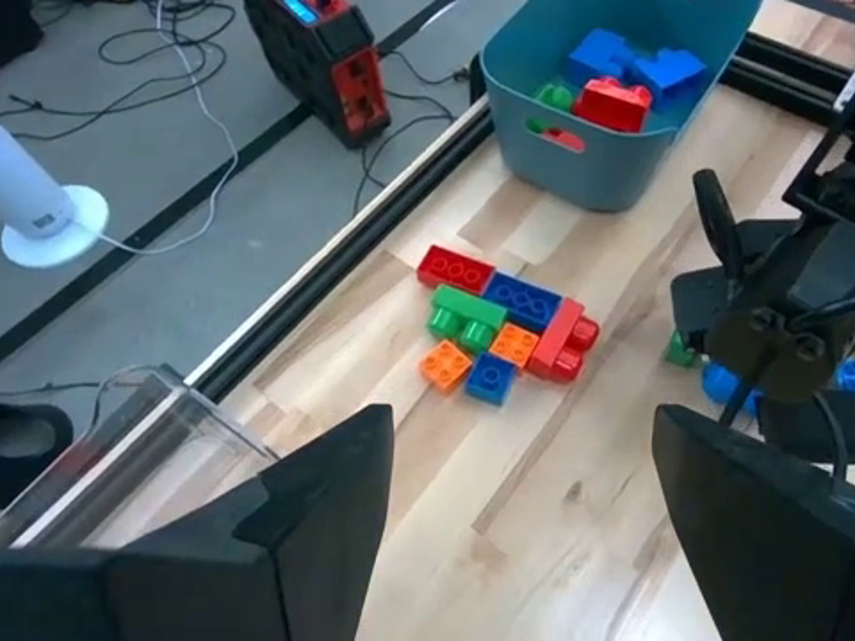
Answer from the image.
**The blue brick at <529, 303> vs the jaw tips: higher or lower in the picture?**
higher

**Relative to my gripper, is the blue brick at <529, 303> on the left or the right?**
right

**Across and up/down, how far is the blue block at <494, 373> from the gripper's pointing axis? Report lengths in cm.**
right: 0.5 cm, down: 13.9 cm

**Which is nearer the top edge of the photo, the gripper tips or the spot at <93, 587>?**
the gripper tips

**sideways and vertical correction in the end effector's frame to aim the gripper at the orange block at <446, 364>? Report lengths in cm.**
left: 3.4 cm, down: 13.4 cm

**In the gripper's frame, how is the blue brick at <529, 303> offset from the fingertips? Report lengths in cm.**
right: 3.6 cm, down: 9.5 cm, forward: 37.3 cm

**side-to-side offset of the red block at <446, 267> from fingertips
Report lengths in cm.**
left: 3.6 cm

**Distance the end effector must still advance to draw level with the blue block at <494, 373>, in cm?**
around 32.8 cm

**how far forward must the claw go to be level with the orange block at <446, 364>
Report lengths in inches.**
around 13.2 in

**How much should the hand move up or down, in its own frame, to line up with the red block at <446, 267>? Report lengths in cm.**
down: 7.1 cm

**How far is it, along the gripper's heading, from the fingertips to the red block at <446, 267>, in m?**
around 0.402 m

